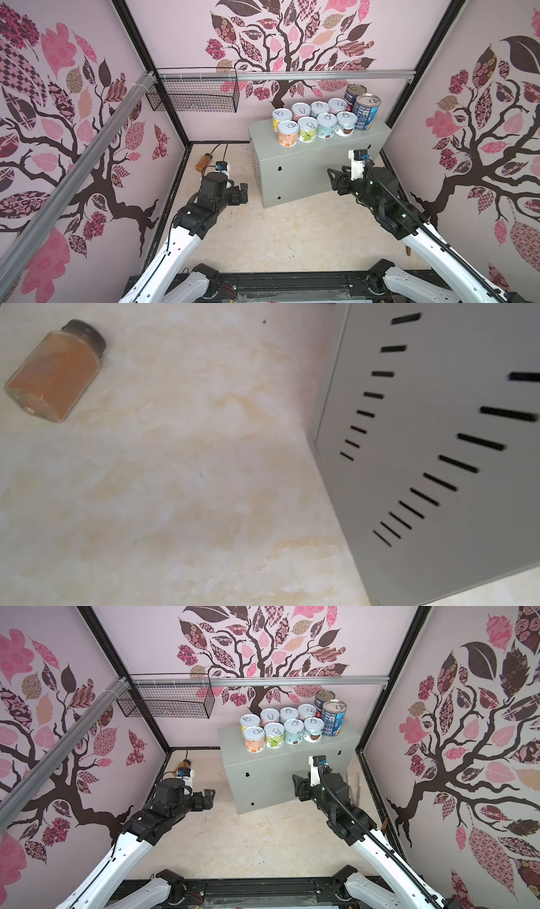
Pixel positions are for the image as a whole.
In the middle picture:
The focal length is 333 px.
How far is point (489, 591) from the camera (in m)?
0.363
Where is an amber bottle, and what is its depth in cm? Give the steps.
Location: (55, 370)
Edge pixels: (26, 412), (96, 329)
Size in the image = sqrt((96 - 26)**2 + (412 - 329)**2) = 109 px
Real size ~ 11.2 cm
Distance = focal length * real size / size in the image = 333 * 11.2 / 109 = 34.2 cm
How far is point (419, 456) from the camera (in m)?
0.203
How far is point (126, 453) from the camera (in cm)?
36.5
